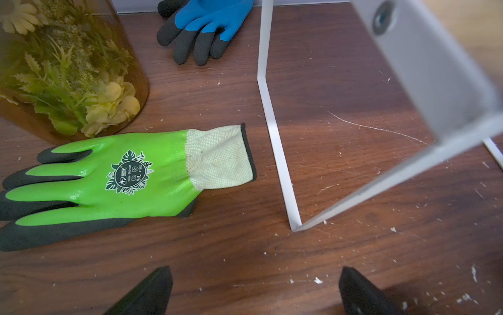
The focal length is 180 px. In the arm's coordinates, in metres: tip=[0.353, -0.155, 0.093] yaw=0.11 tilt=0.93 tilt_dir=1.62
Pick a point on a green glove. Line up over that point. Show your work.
Green glove: at (109, 177)
Spot straight below the gripper: (245, 266)
Gap right in the image ≈ -0.136 m
Gap up in the image ≈ 0.073 m
Image right, in the arm's axes = (cos(yaw), sin(yaw)) = (cos(0.11), sin(0.11)) = (0.994, 0.110)
Image up, in the arm's axes = (-sin(yaw), cos(yaw)) = (-0.110, 0.994)
Move = gap right · image right + gap up · image up = -0.136 · (0.994, 0.110) + 0.073 · (-0.110, 0.994) = (-0.143, 0.058) m
New position = tip + move = (0.353, -0.155) + (-0.143, 0.058) = (0.210, -0.097) m
Length of the move = √((-0.143)² + 0.058²) = 0.154 m
Lined up before the move (within 0.02 m)? 0.154 ≥ 0.02, so no
